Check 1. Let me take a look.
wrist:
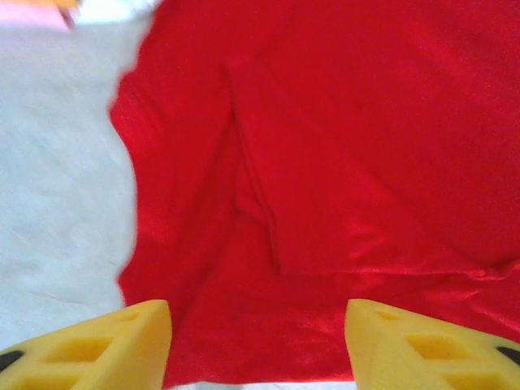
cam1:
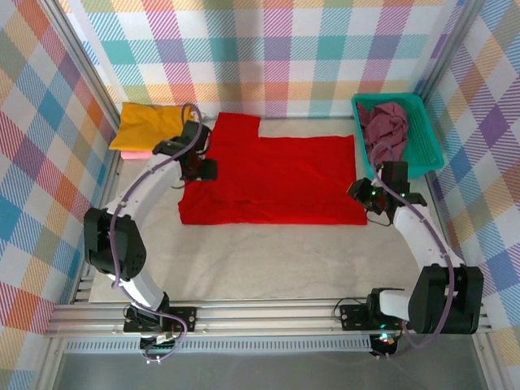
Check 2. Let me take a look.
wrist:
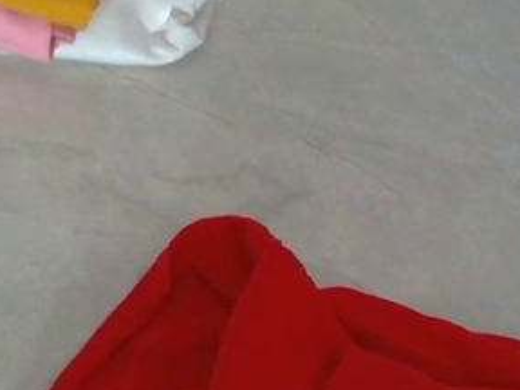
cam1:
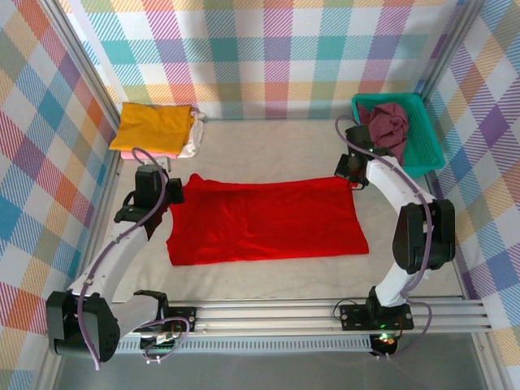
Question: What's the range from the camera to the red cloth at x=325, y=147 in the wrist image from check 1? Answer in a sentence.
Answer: Along the camera's viewing axis, the red cloth at x=325, y=147 in the wrist image from check 1 is 24.0 cm out.

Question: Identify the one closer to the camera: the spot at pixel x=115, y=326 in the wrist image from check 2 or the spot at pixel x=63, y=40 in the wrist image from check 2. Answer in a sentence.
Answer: Of the spot at pixel x=63, y=40 in the wrist image from check 2 and the spot at pixel x=115, y=326 in the wrist image from check 2, the one nearer the lens is the spot at pixel x=115, y=326 in the wrist image from check 2.

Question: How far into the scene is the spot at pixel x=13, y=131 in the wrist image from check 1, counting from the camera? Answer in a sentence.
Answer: The spot at pixel x=13, y=131 in the wrist image from check 1 has a depth from the camera of 24.6 cm.

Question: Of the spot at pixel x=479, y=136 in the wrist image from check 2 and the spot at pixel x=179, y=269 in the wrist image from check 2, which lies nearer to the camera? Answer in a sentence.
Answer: Measured from the camera, the closer of the spot at pixel x=479, y=136 in the wrist image from check 2 and the spot at pixel x=179, y=269 in the wrist image from check 2 is the spot at pixel x=179, y=269 in the wrist image from check 2.

